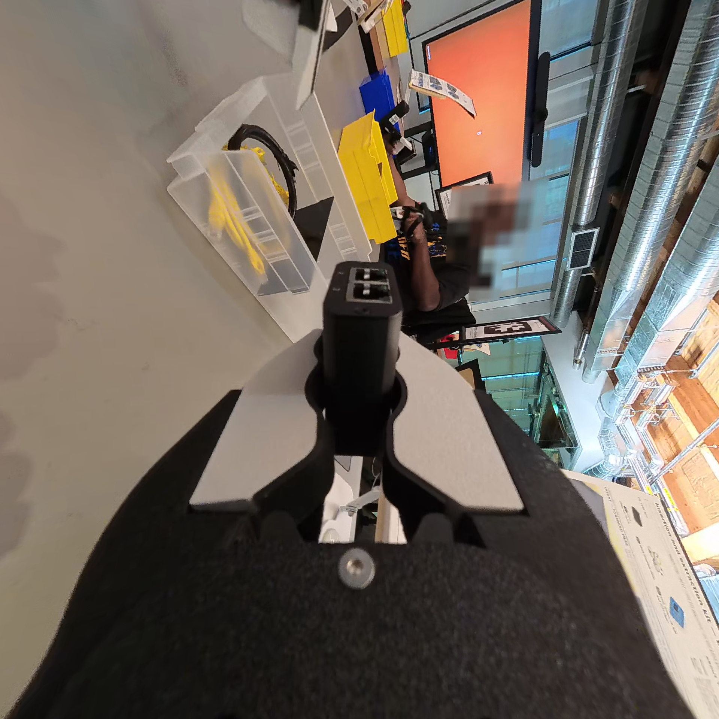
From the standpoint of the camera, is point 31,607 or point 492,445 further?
point 31,607

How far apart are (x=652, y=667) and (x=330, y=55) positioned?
1.26 m

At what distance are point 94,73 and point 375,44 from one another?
63.94 inches

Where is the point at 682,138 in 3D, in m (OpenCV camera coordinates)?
(2.629, -1.798, 2.453)

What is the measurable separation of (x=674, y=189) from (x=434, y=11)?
10.736 feet

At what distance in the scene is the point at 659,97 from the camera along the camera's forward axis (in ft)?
9.93

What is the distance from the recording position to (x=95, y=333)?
0.664ft

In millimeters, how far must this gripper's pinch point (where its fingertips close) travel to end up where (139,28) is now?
358

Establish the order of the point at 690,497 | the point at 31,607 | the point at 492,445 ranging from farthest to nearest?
the point at 690,497
the point at 31,607
the point at 492,445

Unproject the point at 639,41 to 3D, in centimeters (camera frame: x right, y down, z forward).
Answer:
(298.5, -339.3, 322.1)

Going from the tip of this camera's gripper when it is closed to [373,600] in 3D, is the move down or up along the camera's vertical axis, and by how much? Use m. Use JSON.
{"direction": "down", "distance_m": 0.047}

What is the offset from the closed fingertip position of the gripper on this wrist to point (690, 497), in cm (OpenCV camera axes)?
(422.3, 176.5, 370.3)

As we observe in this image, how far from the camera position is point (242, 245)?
0.999ft

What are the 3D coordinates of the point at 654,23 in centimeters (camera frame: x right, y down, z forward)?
(302.1, -344.8, 309.4)

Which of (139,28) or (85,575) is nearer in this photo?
(85,575)

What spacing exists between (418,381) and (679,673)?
1.716ft

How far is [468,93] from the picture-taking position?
293.9cm

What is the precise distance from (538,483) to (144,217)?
1.029ft

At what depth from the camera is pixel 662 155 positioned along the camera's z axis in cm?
259.6

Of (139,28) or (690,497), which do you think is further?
(690,497)

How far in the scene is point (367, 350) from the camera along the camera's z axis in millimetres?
83

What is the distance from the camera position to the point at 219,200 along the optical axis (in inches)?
10.49

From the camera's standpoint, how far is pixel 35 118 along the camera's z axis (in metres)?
0.19

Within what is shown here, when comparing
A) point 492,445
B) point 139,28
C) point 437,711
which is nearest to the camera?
point 437,711

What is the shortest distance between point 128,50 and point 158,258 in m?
0.17

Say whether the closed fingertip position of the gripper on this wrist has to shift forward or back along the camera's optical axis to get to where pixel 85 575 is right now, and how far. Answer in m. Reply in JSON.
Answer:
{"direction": "back", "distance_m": 0.091}

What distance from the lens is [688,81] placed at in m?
2.25
